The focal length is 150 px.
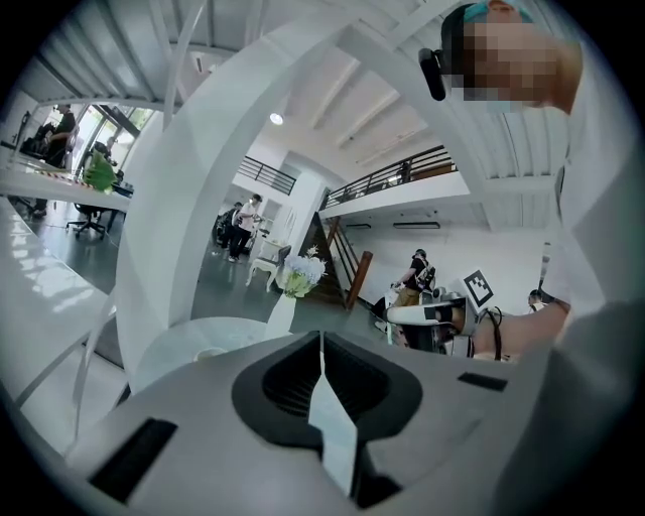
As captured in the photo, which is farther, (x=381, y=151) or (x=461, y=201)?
(x=381, y=151)

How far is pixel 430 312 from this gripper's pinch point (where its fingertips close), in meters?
0.18

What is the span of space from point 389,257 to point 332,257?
1.52m

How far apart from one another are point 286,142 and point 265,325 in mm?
6197

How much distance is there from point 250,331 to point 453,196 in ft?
8.95

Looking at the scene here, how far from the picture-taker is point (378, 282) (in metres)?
3.88

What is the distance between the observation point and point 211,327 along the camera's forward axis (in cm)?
43.5

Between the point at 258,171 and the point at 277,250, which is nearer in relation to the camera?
the point at 277,250

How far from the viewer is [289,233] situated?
295.2cm

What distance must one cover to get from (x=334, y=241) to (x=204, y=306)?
379.8 cm

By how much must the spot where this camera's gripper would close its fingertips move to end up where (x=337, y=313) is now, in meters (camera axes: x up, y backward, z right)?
(-0.953, -2.523, 0.247)

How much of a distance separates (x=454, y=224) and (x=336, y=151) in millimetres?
4998

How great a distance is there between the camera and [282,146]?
15.491ft

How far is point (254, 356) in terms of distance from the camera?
66 mm

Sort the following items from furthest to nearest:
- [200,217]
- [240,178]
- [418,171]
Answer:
[240,178], [418,171], [200,217]

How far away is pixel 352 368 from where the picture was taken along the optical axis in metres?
0.07

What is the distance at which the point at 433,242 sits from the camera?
115.36 inches

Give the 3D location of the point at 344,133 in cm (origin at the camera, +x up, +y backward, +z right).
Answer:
(464.8, -473.5, 79.4)

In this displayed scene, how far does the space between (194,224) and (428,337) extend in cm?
61.0

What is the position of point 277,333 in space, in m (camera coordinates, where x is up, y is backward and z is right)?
(-0.243, -0.454, -0.146)

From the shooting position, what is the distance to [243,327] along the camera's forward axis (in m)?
0.52

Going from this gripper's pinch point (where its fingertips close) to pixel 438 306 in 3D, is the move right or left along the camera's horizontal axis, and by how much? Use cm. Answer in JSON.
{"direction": "right", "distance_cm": 17.3}

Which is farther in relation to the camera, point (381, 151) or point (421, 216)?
point (381, 151)

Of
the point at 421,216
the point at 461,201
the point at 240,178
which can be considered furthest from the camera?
the point at 240,178

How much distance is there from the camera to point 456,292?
7.79 inches

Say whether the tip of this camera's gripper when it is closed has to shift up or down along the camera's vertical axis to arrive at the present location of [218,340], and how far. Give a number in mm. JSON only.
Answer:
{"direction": "down", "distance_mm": 212}

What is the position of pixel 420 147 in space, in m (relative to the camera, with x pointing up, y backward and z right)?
(3.413, -3.621, 3.020)
